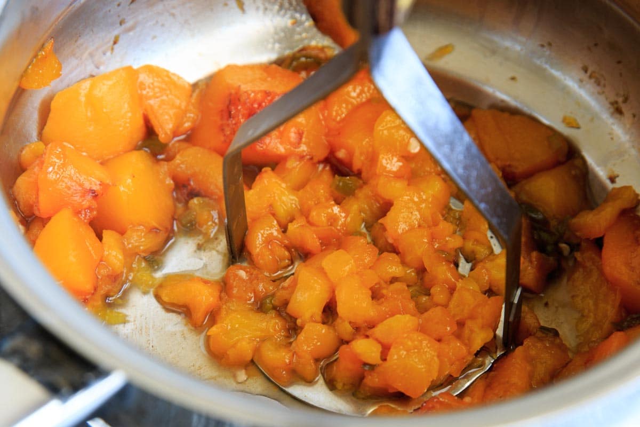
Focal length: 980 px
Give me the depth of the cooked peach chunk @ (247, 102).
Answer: 301mm
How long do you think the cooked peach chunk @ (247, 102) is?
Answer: 42mm
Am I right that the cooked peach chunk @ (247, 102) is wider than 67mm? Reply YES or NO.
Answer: NO
